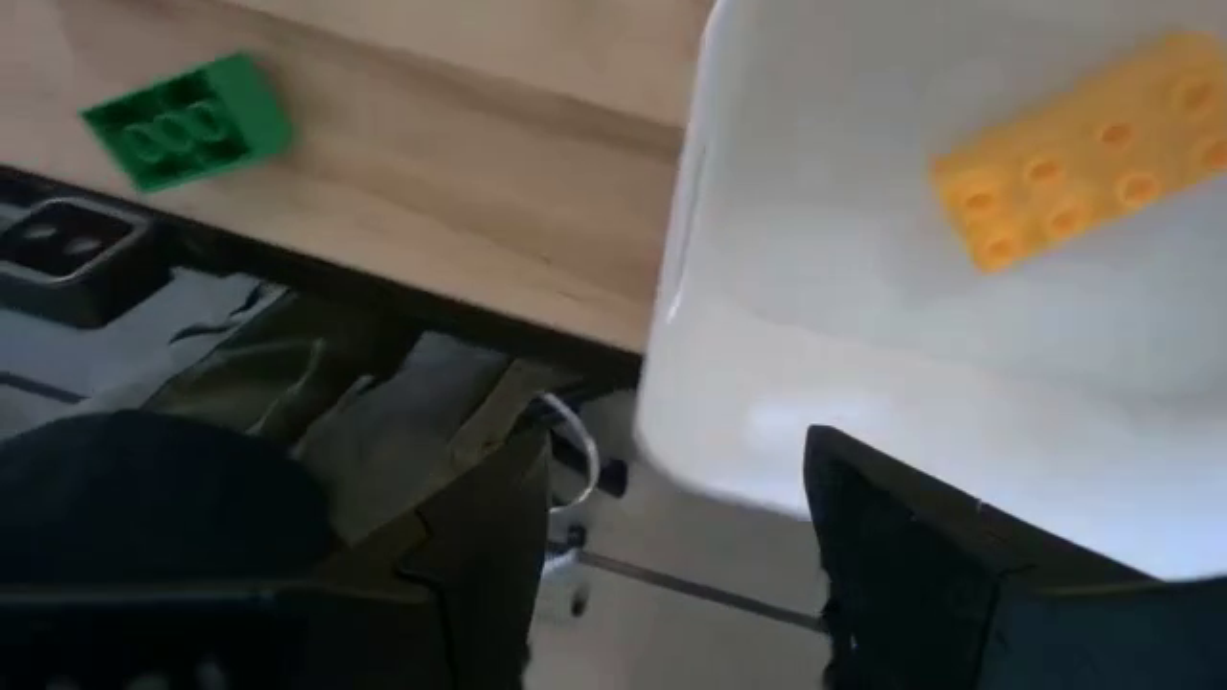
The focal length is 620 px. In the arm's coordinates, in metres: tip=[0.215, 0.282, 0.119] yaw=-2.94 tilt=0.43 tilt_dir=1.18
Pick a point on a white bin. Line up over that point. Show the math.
White bin: at (902, 365)
Going straight down, the gripper lands at: (755, 161)
Error right in the picture ≈ 0.063 m
Error up in the picture ≈ -0.069 m
Picture right, in the arm's axes = (cos(yaw), sin(yaw)) = (cos(-2.94), sin(-2.94)) = (-0.980, -0.200)
Picture up, in the arm's axes = (-sin(yaw), cos(yaw)) = (0.200, -0.980)
Move = error right × picture right + error up × picture up = 0.063 × (-0.980, -0.200) + (-0.069) × (0.200, -0.980) = (-0.076, 0.055) m
New position = tip + move = (0.215, 0.282) + (-0.076, 0.055) = (0.139, 0.337) m
Distance to move = √((-0.076)² + 0.055²) = 0.094 m
Lined up before moving (within 0.02 m)? 0.094 ≥ 0.02, so no
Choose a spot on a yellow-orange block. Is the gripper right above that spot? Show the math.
Yellow-orange block: at (1084, 158)
Going straight down, the gripper lands at: (755, 161)
Error right in the picture ≈ 0.091 m
Error up in the picture ≈ 0.011 m
Picture right, in the arm's axes = (cos(yaw), sin(yaw)) = (cos(-2.94), sin(-2.94)) = (-0.980, -0.200)
Picture up, in the arm's axes = (-sin(yaw), cos(yaw)) = (0.200, -0.980)
Move = error right × picture right + error up × picture up = 0.091 × (-0.980, -0.200) + 0.011 × (0.200, -0.980) = (-0.087, -0.029) m
New position = tip + move = (0.215, 0.282) + (-0.087, -0.029) = (0.128, 0.253) m
Distance to move = √((-0.087)² + (-0.029)²) = 0.092 m
Lined up (within 0.02 m)? 0.092 ≥ 0.02, so no
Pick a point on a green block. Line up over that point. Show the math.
Green block: at (188, 117)
Going straight down, the gripper lands at: (755, 161)
Error right in the picture ≈ -0.187 m
Error up in the picture ≈ 0.008 m
Picture right, in the arm's axes = (cos(yaw), sin(yaw)) = (cos(-2.94), sin(-2.94)) = (-0.980, -0.200)
Picture up, in the arm's axes = (-sin(yaw), cos(yaw)) = (0.200, -0.980)
Move = error right × picture right + error up × picture up = -0.187 × (-0.980, -0.200) + 0.008 × (0.200, -0.980) = (0.185, 0.030) m
New position = tip + move = (0.215, 0.282) + (0.185, 0.030) = (0.400, 0.312) m
Distance to move = √(0.185² + 0.030²) = 0.187 m
Lined up before moving (within 0.02 m)? 0.187 ≥ 0.02, so no
